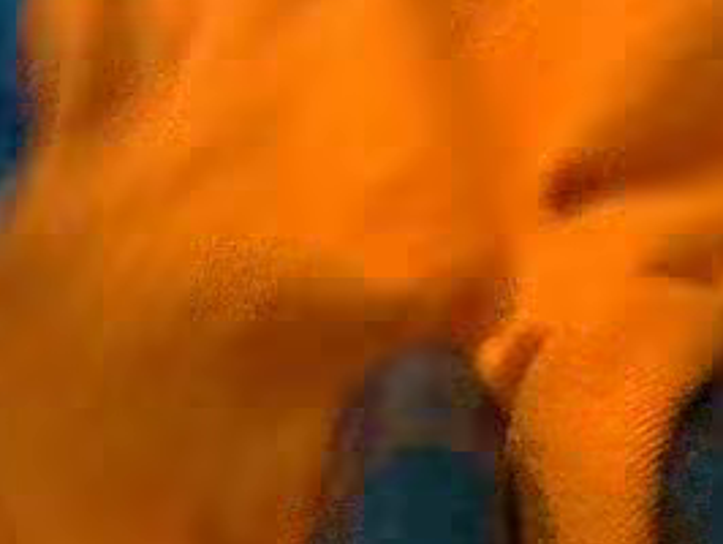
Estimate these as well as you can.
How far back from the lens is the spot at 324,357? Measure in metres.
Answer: about 0.096 metres
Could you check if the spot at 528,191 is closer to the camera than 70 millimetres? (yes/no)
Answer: no
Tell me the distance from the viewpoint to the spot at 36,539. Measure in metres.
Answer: about 0.103 metres
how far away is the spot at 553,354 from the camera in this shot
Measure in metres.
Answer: about 0.078 metres
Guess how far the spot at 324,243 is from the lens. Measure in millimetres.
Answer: about 98 millimetres
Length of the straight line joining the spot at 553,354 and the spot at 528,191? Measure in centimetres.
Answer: about 2.6 centimetres
